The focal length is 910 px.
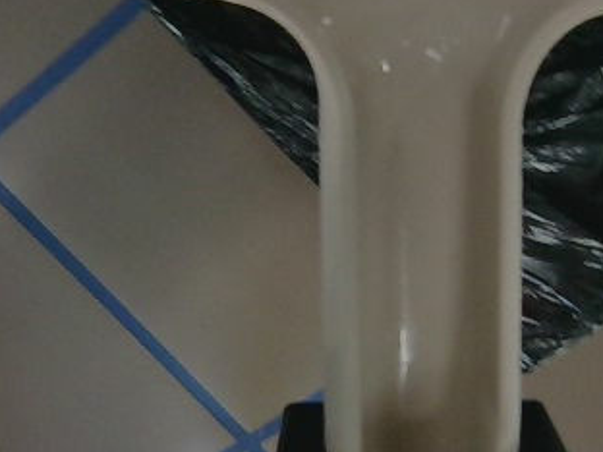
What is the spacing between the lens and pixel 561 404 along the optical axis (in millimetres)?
530

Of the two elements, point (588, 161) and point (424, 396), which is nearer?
point (424, 396)

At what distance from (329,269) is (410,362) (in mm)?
20

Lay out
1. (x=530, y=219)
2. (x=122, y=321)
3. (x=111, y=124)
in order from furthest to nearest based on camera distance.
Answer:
(x=122, y=321), (x=111, y=124), (x=530, y=219)

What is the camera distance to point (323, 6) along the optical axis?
0.15m

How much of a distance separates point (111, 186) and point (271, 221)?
90mm

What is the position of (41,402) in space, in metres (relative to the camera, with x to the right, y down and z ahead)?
(-0.160, 0.109, 0.568)

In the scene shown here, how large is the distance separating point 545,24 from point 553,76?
0.29m

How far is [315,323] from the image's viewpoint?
0.53 m

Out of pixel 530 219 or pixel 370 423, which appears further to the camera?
pixel 530 219

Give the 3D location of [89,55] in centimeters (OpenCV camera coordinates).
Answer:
(-10.8, -8.8, 47.1)

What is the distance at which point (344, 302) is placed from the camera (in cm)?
14.6

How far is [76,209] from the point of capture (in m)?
0.51

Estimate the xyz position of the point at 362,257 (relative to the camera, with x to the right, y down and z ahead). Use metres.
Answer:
(0.010, 0.005, 0.146)

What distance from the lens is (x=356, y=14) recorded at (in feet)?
0.49

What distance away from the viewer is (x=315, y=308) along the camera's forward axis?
522mm

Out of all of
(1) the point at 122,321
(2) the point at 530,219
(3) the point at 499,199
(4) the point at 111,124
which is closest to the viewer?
(3) the point at 499,199

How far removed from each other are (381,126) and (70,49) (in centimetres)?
35.8

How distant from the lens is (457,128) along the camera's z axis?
14.6 centimetres

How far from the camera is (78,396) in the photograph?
56.4 cm

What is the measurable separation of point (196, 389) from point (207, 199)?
0.410ft

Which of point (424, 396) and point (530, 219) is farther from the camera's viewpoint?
point (530, 219)

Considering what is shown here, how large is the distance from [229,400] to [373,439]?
418mm
